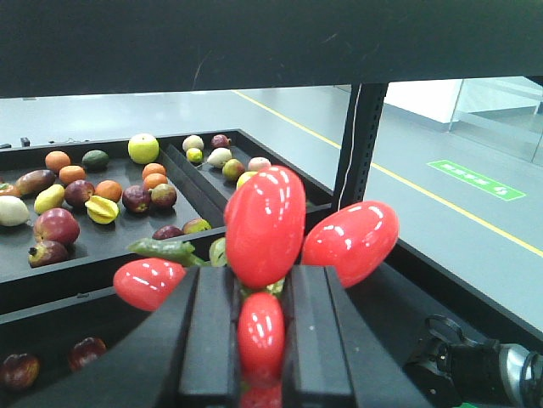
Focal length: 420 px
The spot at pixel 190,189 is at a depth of 1.339 m.
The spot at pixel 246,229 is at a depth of 0.116 m.
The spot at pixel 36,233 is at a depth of 1.003 m.
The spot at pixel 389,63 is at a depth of 0.439 m.
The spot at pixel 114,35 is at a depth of 0.298 m.
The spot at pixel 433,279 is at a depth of 1.000 m.
